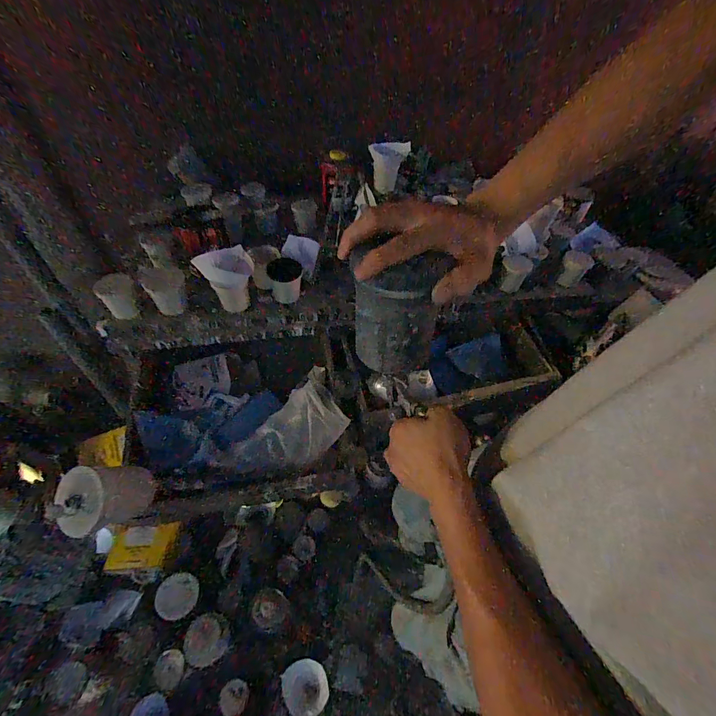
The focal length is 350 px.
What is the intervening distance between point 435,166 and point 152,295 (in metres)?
0.84

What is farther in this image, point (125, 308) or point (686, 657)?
point (125, 308)

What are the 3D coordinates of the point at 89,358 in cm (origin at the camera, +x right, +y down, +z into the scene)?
(-53.6, 0.1, 69.4)

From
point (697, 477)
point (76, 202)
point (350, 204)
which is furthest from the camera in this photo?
point (350, 204)

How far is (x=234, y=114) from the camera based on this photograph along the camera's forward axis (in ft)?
2.40

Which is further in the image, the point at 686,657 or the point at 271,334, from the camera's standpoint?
the point at 271,334

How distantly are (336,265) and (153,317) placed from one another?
41.1 centimetres

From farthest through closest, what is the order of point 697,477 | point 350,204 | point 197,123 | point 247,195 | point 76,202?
point 350,204
point 247,195
point 197,123
point 76,202
point 697,477

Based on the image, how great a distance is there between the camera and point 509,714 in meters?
0.21

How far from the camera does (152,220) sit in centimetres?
70.0

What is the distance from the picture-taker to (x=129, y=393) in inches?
28.52

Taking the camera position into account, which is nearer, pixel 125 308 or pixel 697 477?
pixel 697 477

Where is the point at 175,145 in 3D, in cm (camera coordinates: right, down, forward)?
(-40.1, -46.5, 76.3)

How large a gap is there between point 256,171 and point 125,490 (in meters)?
0.75

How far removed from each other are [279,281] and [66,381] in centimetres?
45.3

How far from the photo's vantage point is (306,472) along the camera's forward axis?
69.9 cm

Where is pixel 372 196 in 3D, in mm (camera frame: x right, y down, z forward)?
(42, -482, 1041)

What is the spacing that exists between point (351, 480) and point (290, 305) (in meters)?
0.40

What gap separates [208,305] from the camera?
0.75m

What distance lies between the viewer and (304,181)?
916 mm

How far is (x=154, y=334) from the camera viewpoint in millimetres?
739

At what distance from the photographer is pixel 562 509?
0.804ft

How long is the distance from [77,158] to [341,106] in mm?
541
